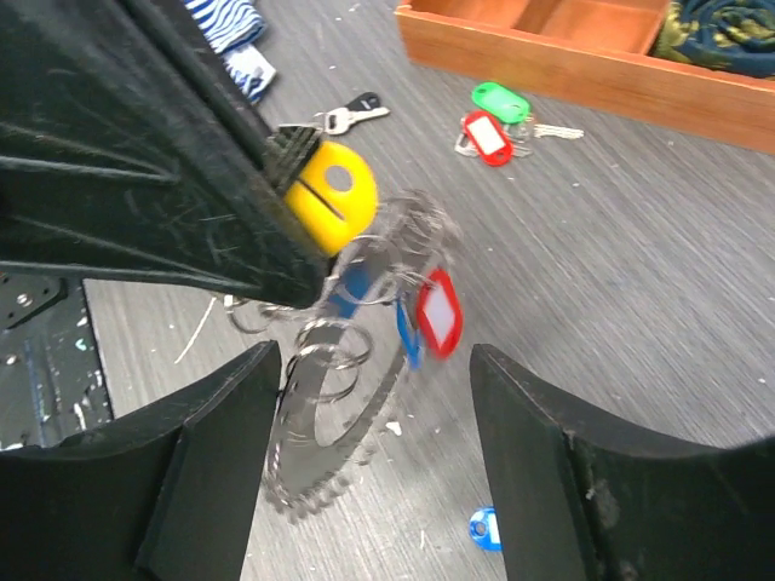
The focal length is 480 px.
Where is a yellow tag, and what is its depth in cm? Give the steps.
Pixel: (332, 224)
Edge pixels: (308, 163), (364, 230)
Size in the image = sqrt((364 - 308)**2 + (230 - 163)**2) = 87 px
Real size ~ 1.7 cm
Distance from the camera = focal length * real size / size in the image = 480 * 1.7 / 87 = 9.4 cm
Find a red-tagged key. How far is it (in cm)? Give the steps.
Pixel: (493, 145)
Edge pixels: (475, 146), (501, 129)
Size in the image = sqrt((501 - 475)**2 + (146 - 129)**2) = 31 px
Real size ~ 2.2 cm
Distance from the camera = focal length * real size / size in the image = 480 * 2.2 / 31 = 34.1 cm
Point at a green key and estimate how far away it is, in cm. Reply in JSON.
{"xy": [491, 97], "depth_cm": 35.1}
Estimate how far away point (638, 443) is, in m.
0.07
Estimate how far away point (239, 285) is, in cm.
10.1
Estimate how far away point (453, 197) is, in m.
0.34
